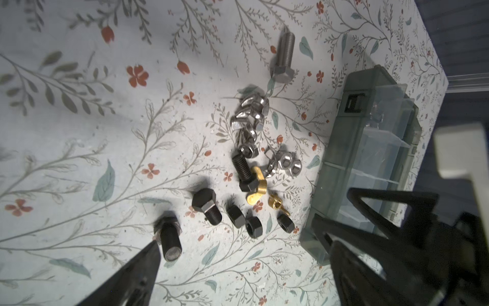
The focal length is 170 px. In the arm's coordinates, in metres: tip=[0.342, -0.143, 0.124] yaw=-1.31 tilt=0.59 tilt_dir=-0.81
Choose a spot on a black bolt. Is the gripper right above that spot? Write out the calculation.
Black bolt: pixel (169, 238)
Spot straight below the gripper: (191, 185)
Offset right in the picture ≈ -0.029 m
Offset up in the picture ≈ -0.035 m
Picture right, in the arm's axes = (cos(yaw), sin(yaw)) = (cos(-1.31), sin(-1.31)) = (0.258, -0.966)
Picture up, in the arm's axes = (-sin(yaw), cos(yaw)) = (0.966, 0.258)
Move = offset right × picture right + offset up × picture up = -0.029 × (0.258, -0.966) + (-0.035) × (0.966, 0.258) = (-0.041, 0.019) m
Goal = tip + move = (0.342, -0.143) + (-0.041, 0.019) = (0.301, -0.124) m
Length of the move = √((-0.041)² + 0.019²) = 0.045 m
Lined up (within 0.02 m)? 0.045 ≥ 0.02, so no
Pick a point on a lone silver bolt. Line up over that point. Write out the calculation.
Lone silver bolt: pixel (284, 58)
Spot straight below the gripper: (191, 185)
Offset right in the picture ≈ 0.110 m
Offset up in the picture ≈ 0.131 m
Picture right, in the arm's axes = (cos(yaw), sin(yaw)) = (cos(-1.31), sin(-1.31)) = (0.258, -0.966)
Picture up, in the arm's axes = (-sin(yaw), cos(yaw)) = (0.966, 0.258)
Move = offset right × picture right + offset up × picture up = 0.110 × (0.258, -0.966) + 0.131 × (0.966, 0.258) = (0.155, -0.072) m
Goal = tip + move = (0.342, -0.143) + (0.155, -0.072) = (0.497, -0.215) m
Length of the move = √(0.155² + (-0.072)²) = 0.171 m
Lined up to begin with (within 0.02 m)? 0.171 ≥ 0.02, so no
